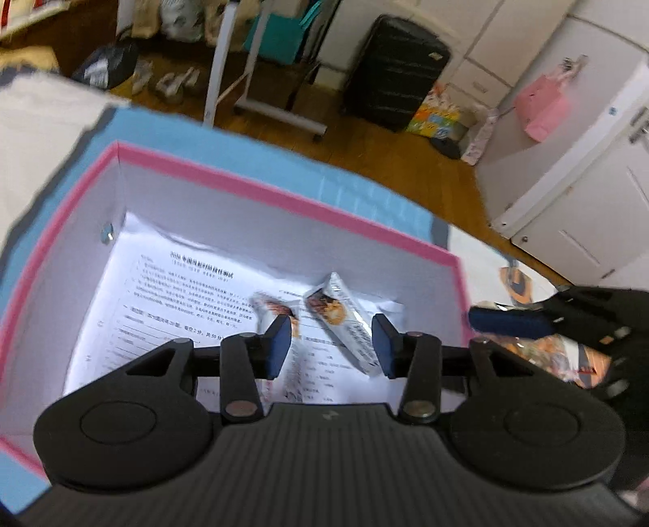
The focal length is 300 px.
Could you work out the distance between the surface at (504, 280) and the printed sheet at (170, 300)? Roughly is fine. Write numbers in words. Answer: Forty-four centimetres
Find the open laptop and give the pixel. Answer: Not in this picture
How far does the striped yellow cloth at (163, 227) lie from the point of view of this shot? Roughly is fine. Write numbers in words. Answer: Striped yellow cloth not visible
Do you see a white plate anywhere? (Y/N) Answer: N
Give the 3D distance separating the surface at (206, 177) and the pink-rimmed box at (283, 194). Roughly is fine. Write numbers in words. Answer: Five centimetres
